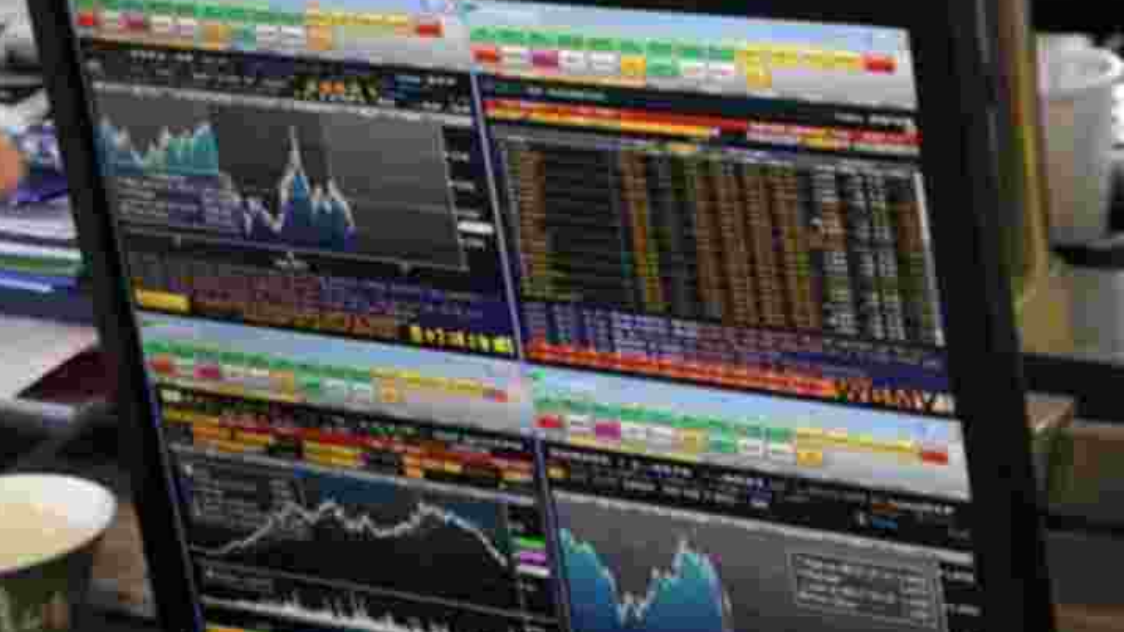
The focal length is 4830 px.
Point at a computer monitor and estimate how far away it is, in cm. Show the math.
Pixel: (565, 334)
Opposite edges: (49, 76), (1039, 566)
Size in pixels = √((1039 − 49)² + (566 − 76)²) = 1105 px
Physical size ≈ 43.3 cm
Depth = focal length × physical size / size in pixels = 4830 × 43.3 / 1105 = 189.3 cm
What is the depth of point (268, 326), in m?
1.977
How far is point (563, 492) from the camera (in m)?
1.931
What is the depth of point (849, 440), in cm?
185.4
